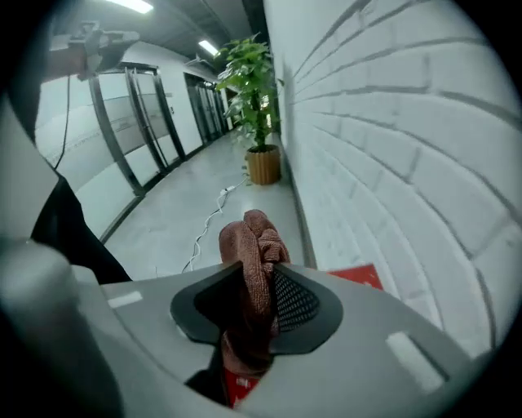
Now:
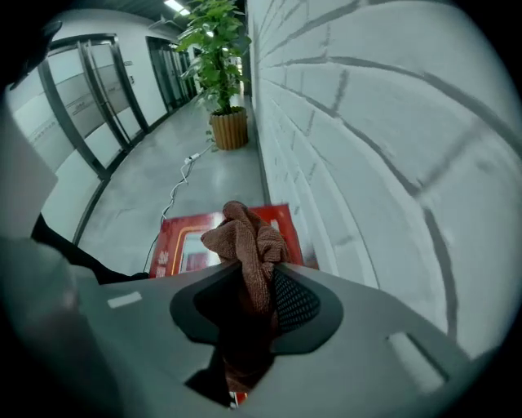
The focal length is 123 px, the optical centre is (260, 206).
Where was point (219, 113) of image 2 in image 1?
[255, 151]
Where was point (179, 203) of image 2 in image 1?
[212, 233]
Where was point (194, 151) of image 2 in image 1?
[230, 183]
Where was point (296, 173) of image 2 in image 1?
[358, 224]
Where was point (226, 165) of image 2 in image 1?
[260, 199]
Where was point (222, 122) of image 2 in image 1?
[257, 158]
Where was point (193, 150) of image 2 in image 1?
[229, 183]
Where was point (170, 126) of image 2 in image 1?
[205, 157]
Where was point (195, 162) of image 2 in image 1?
[230, 193]
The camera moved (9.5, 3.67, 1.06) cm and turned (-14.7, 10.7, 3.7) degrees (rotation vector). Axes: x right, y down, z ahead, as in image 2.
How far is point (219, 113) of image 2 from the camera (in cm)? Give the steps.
Same point in image 1: (255, 151)
Lens distortion: too large to triangulate
Depth by eye ≈ 106.6 cm
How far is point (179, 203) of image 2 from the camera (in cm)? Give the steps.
Same point in image 1: (212, 233)
Lens distortion: too large to triangulate
Depth by eye ≈ 87.5 cm
